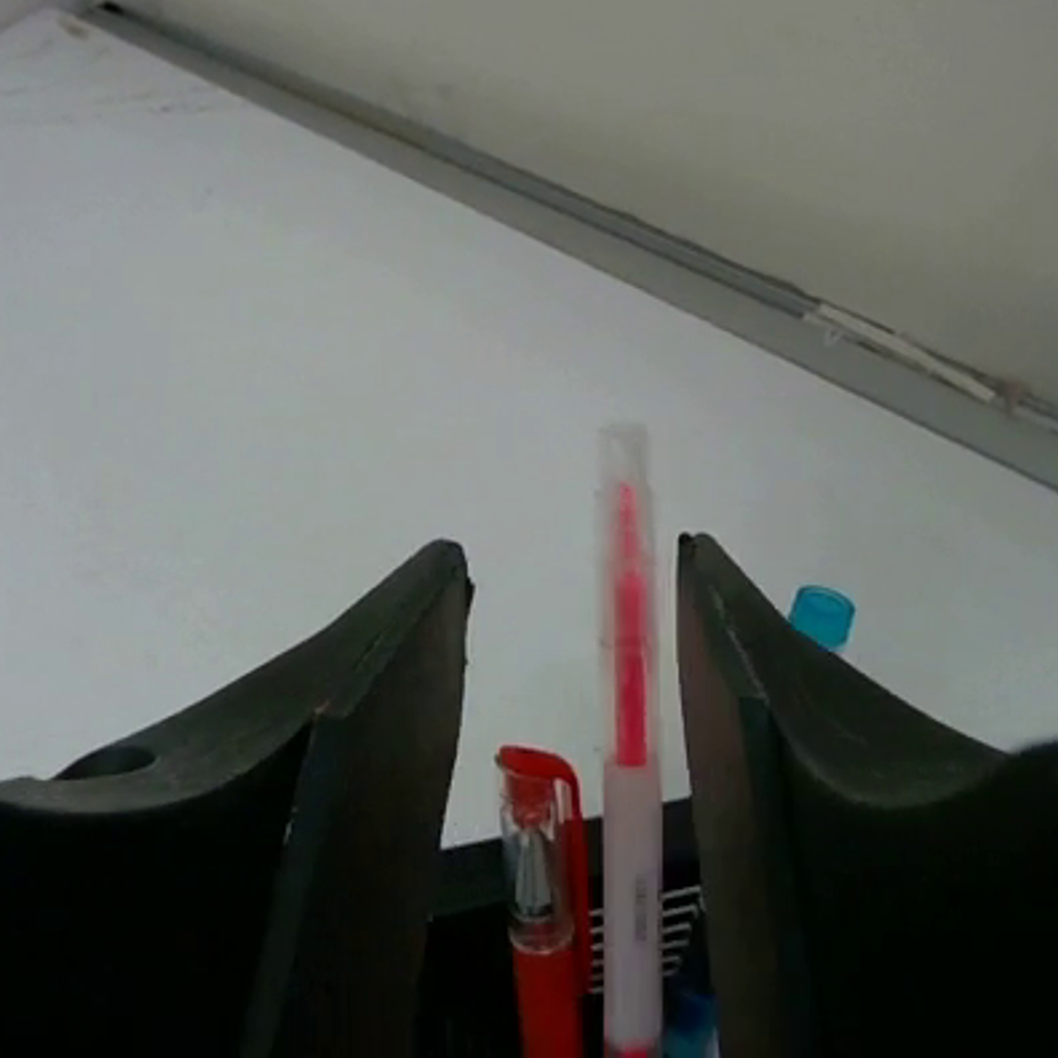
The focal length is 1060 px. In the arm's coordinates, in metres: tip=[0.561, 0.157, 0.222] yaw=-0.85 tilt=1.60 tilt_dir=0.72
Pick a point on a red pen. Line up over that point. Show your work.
Red pen: at (541, 789)
Where the gripper would land: (699, 947)
Offset right in the image ≈ -0.013 m
Offset up in the image ≈ -0.015 m, after correcting for the viewing angle (in raw pixels, the point is above the landing spot)
Image right, in the arm's axes = (cos(yaw), sin(yaw)) = (cos(-0.85), sin(-0.85)) = (0.660, -0.751)
Image up, in the arm's axes = (-sin(yaw), cos(yaw)) = (0.751, 0.660)
Move = offset right · image right + offset up · image up = -0.013 · (0.660, -0.751) + (-0.015) · (0.751, 0.660) = (-0.020, 0.000) m
Goal = tip + move = (0.561, 0.157) + (-0.020, 0.000) = (0.541, 0.157) m
Length of the move = √((-0.020)² + 0.000²) = 0.02000 m
Lined up before moving (within 0.02 m)? 0.02000 ≥ 0.02, so no
